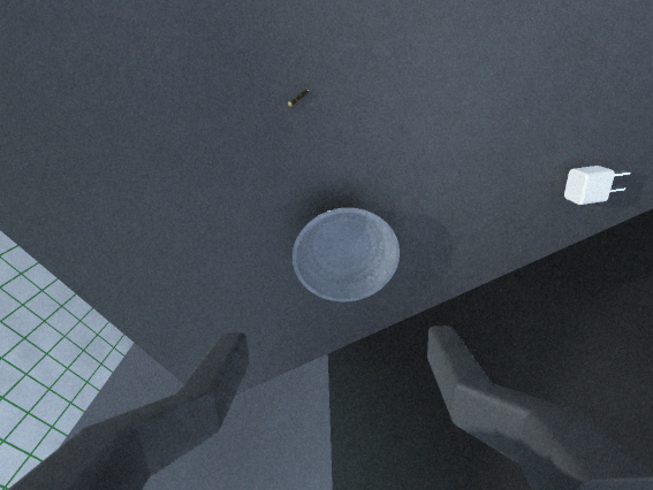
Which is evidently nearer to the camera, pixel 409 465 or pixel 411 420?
pixel 409 465

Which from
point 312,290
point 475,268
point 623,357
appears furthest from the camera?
point 623,357

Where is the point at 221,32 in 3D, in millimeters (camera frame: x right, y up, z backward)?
(-61, 126, -190)

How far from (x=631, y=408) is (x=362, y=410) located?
1.314 ft

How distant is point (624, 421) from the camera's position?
36.7 cm

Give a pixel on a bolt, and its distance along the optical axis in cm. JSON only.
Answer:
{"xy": [297, 98], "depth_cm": 20.3}

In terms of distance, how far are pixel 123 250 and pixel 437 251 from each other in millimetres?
252

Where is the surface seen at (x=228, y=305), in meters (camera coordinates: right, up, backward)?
(-0.084, -0.053, -0.282)

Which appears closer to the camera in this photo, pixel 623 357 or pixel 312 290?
pixel 312 290

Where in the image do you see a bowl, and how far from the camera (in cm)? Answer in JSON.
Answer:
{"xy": [346, 254], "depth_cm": 25.6}

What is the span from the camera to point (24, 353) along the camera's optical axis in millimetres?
471

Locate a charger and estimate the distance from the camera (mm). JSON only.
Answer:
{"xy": [591, 184], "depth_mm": 214}

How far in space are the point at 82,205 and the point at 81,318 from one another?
1.396 feet

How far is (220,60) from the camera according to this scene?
0.643 ft

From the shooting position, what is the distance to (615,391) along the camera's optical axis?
0.394 meters

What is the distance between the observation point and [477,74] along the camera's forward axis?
0.652ft

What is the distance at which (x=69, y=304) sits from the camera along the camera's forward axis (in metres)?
0.555

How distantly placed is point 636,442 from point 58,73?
0.654m

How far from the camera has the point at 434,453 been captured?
0.458 meters

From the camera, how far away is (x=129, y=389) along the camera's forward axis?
4.970 ft
